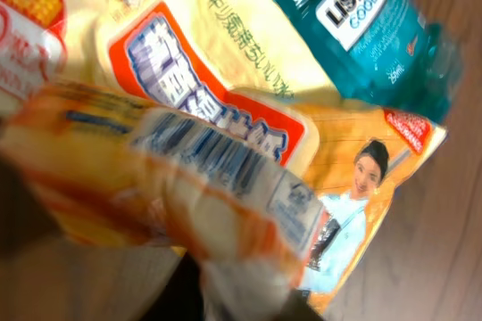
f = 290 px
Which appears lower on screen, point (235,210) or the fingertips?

the fingertips

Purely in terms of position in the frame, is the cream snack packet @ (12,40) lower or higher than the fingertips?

higher

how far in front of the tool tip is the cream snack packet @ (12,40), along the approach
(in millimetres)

56 mm

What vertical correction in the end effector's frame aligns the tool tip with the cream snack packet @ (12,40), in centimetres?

6.7 cm up

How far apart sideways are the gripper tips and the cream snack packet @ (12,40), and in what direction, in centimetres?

8.6 cm to the left

